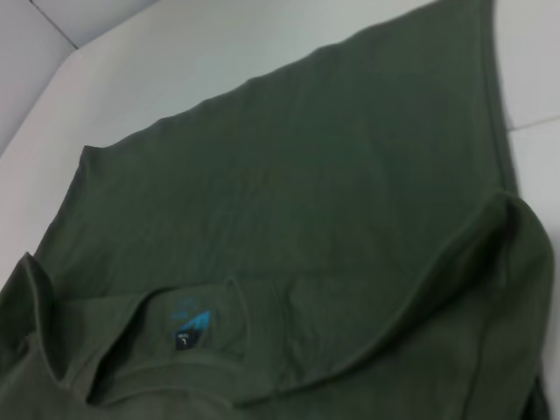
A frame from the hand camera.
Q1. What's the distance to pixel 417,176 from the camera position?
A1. It's about 0.355 m away.

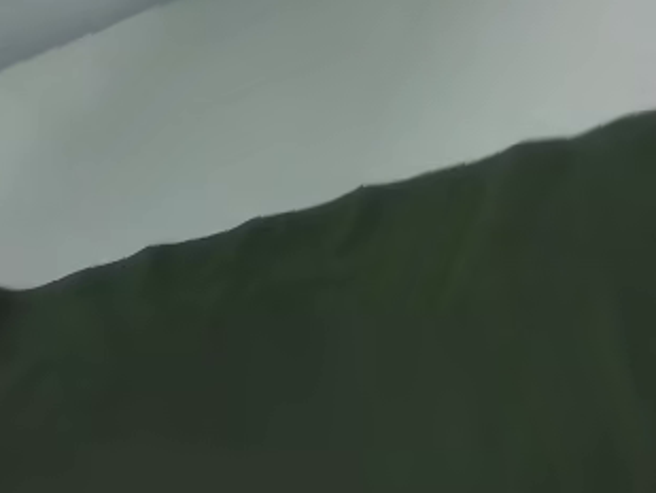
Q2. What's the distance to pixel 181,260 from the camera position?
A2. It's about 0.681 m away.

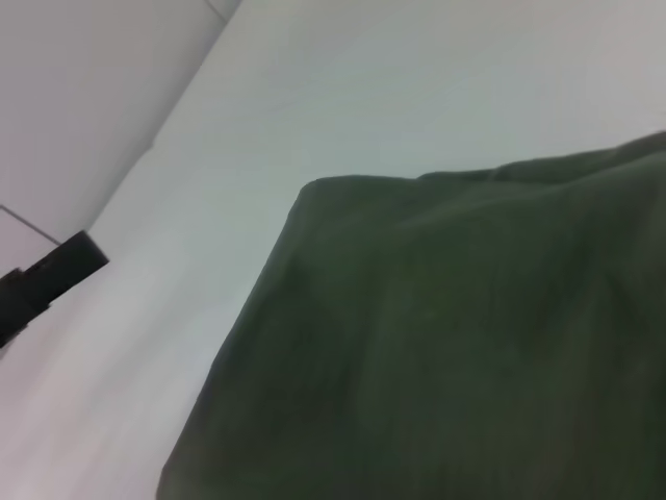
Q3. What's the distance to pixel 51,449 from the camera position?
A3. It's about 0.487 m away.

